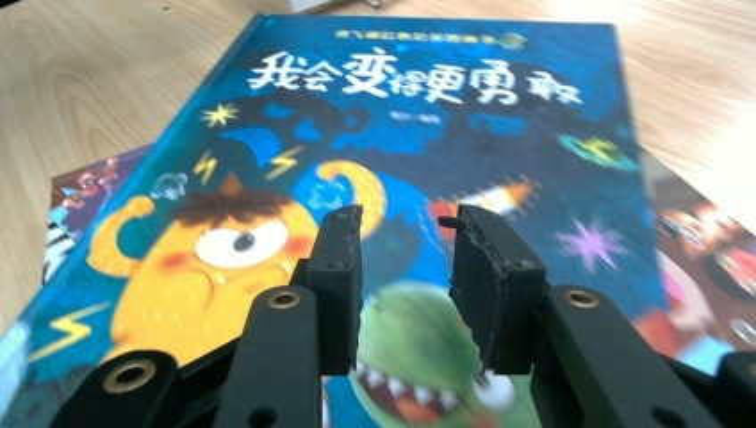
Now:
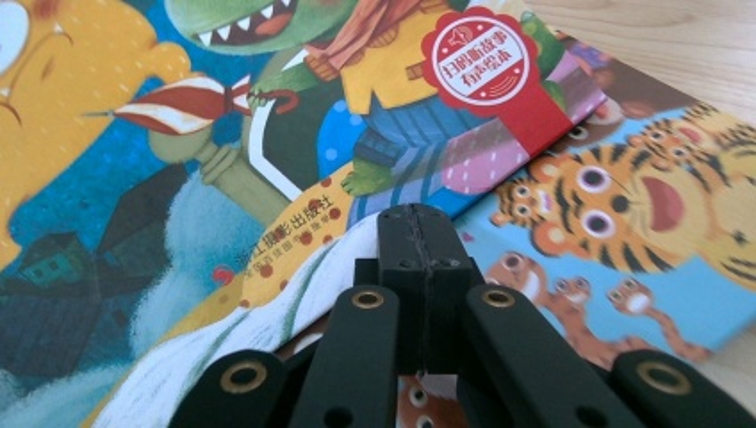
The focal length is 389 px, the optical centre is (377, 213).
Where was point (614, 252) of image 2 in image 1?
out of view
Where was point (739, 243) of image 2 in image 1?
out of view
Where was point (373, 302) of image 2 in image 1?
on the gripper
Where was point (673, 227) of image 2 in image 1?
out of view
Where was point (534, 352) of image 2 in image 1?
on the gripper
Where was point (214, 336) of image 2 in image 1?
out of view
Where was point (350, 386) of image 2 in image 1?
on the gripper
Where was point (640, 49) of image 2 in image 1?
out of view
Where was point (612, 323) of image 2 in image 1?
out of view
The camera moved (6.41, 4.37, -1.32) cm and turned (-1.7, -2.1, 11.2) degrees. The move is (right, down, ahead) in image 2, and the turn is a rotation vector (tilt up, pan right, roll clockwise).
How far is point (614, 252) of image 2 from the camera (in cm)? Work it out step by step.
Same point in image 1: out of view, so can't triangulate
Depth ~ 10.2 cm
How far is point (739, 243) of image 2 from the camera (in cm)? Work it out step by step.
Same point in image 1: out of view, so can't triangulate
Depth ~ 9.6 cm
